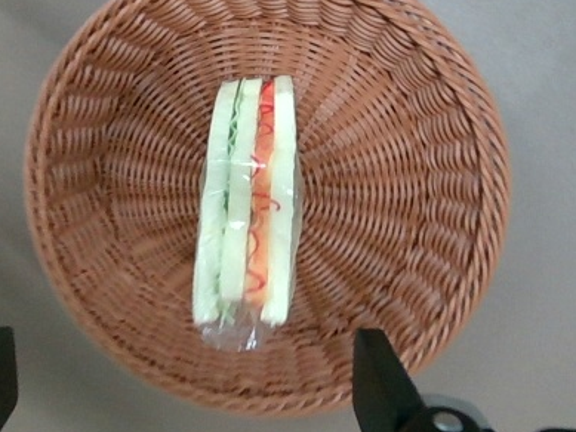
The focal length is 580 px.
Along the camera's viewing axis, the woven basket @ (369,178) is 37 centimetres out.
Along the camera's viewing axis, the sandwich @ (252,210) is 31 centimetres out.
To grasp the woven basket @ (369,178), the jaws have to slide right.
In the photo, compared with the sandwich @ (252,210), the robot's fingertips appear lower.
